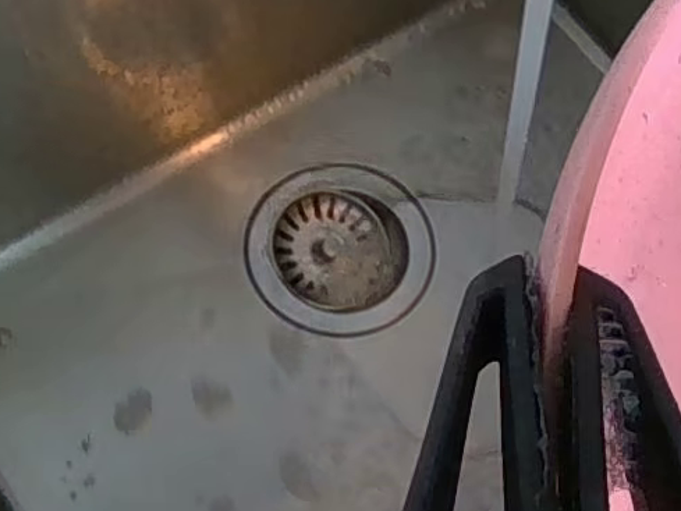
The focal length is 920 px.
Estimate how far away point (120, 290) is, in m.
0.546
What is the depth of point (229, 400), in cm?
53.0
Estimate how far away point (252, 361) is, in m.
0.540
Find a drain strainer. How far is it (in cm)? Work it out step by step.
Position in the image: (341, 227)
Edge pixels: (245, 249), (432, 249)
Apparent span = 432 - 245 = 187 px
Real span: about 11.6 cm
Depth = focal length * real span / apparent span = 920 * 11.6 / 187 = 57.1 cm
